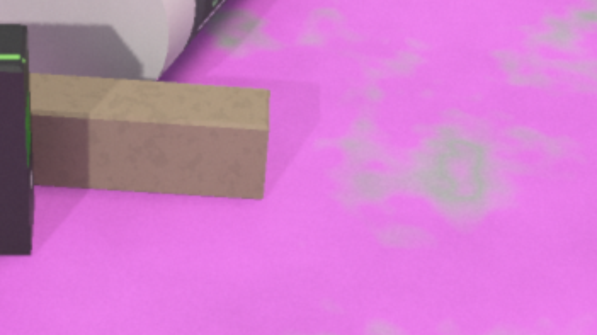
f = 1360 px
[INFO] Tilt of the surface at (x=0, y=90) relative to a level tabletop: 90°
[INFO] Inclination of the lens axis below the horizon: 35°
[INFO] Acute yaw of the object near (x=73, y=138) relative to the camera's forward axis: 86°
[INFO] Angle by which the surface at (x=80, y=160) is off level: 90°
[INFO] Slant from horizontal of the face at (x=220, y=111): 0°
